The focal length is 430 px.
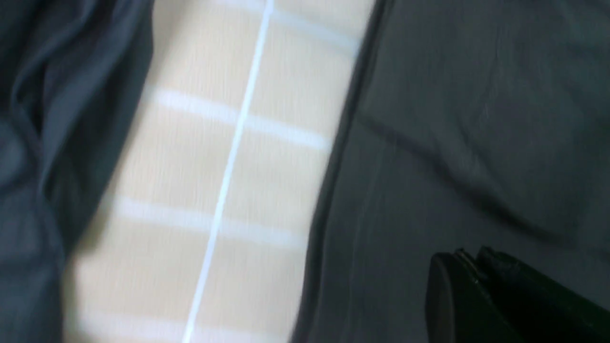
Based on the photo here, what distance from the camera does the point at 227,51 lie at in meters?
0.16

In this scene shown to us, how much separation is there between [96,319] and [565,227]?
0.21 meters

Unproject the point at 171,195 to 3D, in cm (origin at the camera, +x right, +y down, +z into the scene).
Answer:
(-4.8, 0.7, 15.5)

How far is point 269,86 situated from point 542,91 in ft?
0.43

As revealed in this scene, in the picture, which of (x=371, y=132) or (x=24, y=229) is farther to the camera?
(x=371, y=132)

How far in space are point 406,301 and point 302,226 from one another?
0.191 feet

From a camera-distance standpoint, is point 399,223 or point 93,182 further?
point 399,223

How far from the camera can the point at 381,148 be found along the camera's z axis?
17.6 centimetres

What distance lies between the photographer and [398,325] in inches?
7.30

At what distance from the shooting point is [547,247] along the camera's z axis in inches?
8.20

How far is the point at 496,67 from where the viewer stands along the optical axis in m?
0.19

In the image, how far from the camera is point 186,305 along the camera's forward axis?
158 mm

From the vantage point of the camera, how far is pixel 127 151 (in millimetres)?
148

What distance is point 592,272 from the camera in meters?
0.22

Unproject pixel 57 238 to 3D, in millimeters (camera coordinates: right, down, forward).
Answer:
(-79, 20, 137)

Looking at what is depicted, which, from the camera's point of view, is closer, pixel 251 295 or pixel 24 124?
pixel 24 124

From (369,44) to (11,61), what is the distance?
0.12 m

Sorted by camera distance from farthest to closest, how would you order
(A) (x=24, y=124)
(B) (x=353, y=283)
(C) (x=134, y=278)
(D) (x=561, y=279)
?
1. (D) (x=561, y=279)
2. (B) (x=353, y=283)
3. (C) (x=134, y=278)
4. (A) (x=24, y=124)

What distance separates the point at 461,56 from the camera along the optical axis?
0.593 feet

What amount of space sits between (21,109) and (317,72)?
10.0cm

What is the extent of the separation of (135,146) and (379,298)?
11.4 centimetres

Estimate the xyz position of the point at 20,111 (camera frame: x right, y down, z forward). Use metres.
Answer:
(-0.086, -0.020, 0.130)

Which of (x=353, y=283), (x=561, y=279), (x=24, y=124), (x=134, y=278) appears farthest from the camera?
(x=561, y=279)
